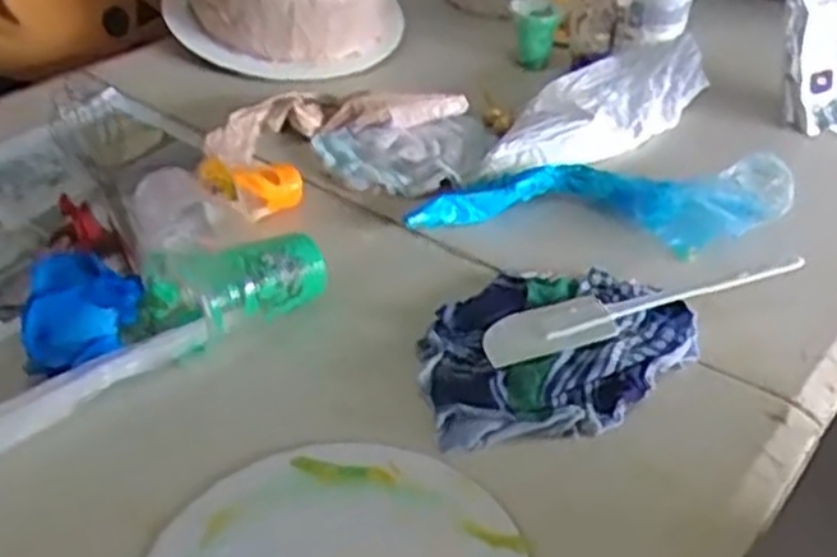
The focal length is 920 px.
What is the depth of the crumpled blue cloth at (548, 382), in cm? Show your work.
Edges: (419, 370), (697, 338)
Real span ≈ 17.7 cm
Span in the image = √((697 - 419)² + (370 - 338)²) = 280 px
Depth = focal length · real span / span in the image = 920 · 17.7 / 280 = 58.2 cm
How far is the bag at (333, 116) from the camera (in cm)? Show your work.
Edges: (203, 153), (465, 96)
Real span ≈ 22.8 cm
Span in the image = √((465 - 203)² + (153 - 96)²) = 268 px
Depth = focal length · real span / span in the image = 920 · 22.8 / 268 = 78.3 cm
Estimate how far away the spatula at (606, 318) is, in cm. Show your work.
Edges: (483, 347), (805, 261)
Real span ≈ 21.8 cm
Span in the image = √((805 - 483)² + (347 - 261)²) = 333 px
Depth = focal length · real span / span in the image = 920 · 21.8 / 333 = 60.2 cm
